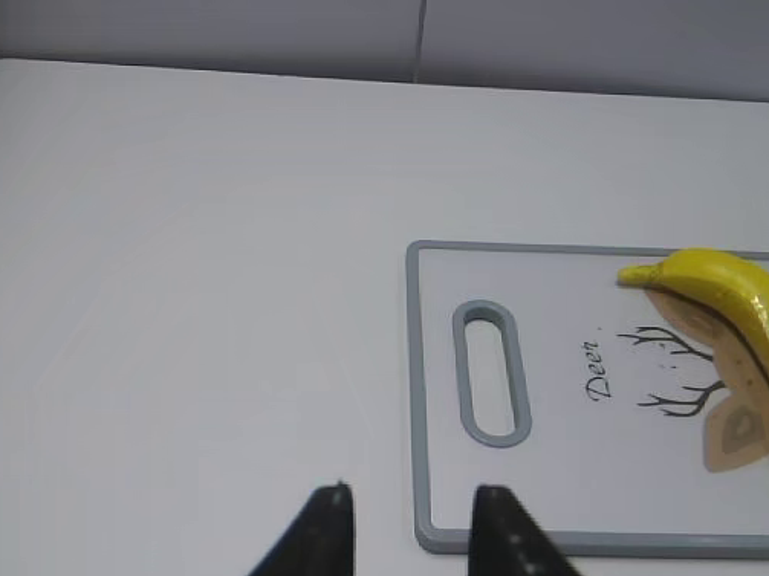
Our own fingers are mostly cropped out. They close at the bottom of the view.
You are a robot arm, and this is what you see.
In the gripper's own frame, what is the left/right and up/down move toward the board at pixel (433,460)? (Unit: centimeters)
right: 1.6, down: 13.0
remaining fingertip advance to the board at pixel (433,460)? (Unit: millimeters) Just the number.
260
